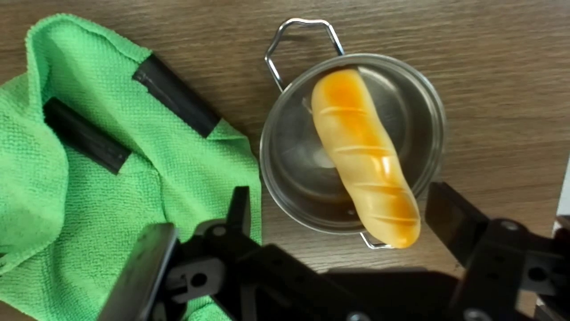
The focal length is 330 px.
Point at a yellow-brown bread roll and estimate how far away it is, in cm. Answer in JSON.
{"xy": [364, 155], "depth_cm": 16.4}
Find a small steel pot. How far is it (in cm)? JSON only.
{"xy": [285, 178], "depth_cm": 20.0}
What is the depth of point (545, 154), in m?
0.21
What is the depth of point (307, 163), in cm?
20.2
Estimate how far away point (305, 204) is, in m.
0.20
